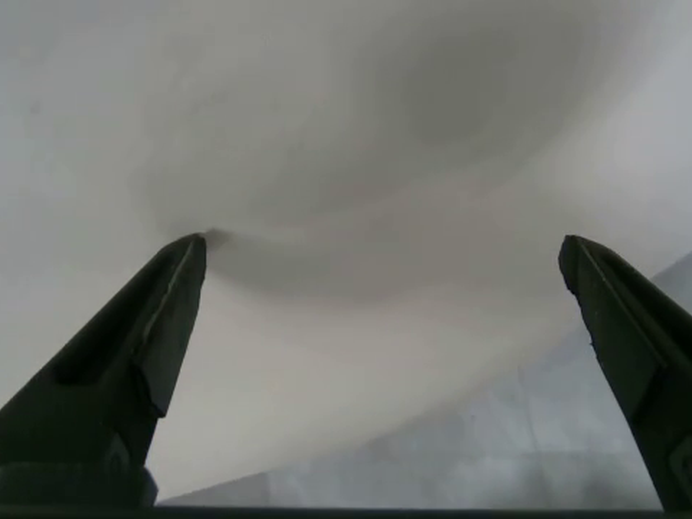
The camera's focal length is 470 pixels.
- I need to know if the surface at (588, 397) is closer than 1300 millimetres to the camera.
- Yes
- I need to know if the surface at (488, 436) is closer than 300 millimetres to the camera.
- No
- I need to know if the surface at (534, 450) is closer than 410 millimetres to the camera.
- No
- I need to know if the surface at (535, 427) is closer than 500 millimetres to the camera.
- No
- I need to know if the surface at (454, 498) is closer than 400 millimetres to the camera.
- No
- I need to know if the surface at (355, 495) is closer than 2000 millimetres to the camera.
- Yes
